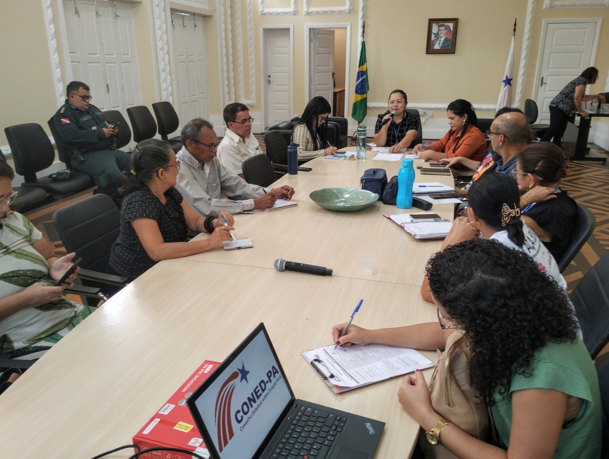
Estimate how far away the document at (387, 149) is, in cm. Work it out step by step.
Opposite edges: (371, 149), (406, 150)
Actual span: about 32.4 cm
Apparent span = sqrt((406 - 371)^2 + (150 - 149)^2) = 35 px
Focal length: about 490 px
Distance = focal length * actual span / apparent span = 490 * 32.4 / 35 = 453.6 cm
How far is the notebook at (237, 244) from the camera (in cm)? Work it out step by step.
Opposite edges: (223, 245), (251, 242)
Actual span: about 13.2 cm
Apparent span = sqrt((251 - 223)^2 + (245 - 242)^2) = 28 px
Distance = focal length * actual span / apparent span = 490 * 13.2 / 28 = 231.0 cm
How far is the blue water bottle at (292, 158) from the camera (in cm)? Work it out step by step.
Opposite edges: (293, 142), (292, 174)
Actual span: about 24.9 cm
Apparent span = sqrt((293 - 292)^2 + (174 - 142)^2) = 32 px
Distance = focal length * actual span / apparent span = 490 * 24.9 / 32 = 381.3 cm
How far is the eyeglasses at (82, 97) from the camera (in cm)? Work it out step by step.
Opposite edges: (70, 94), (92, 97)
Actual span: about 20.5 cm
Apparent span = sqrt((92 - 70)^2 + (97 - 94)^2) = 22 px
Distance = focal length * actual span / apparent span = 490 * 20.5 / 22 = 456.6 cm
